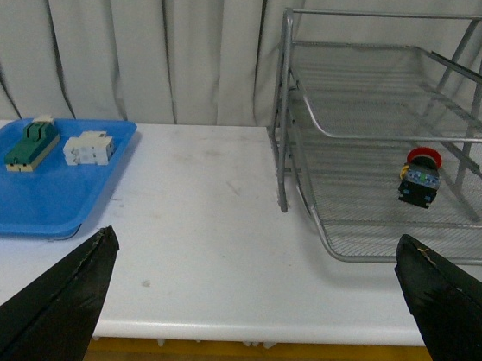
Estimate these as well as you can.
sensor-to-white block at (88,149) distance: 23.5 inches
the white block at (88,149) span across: 3.4 inches
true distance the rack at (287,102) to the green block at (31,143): 18.0 inches
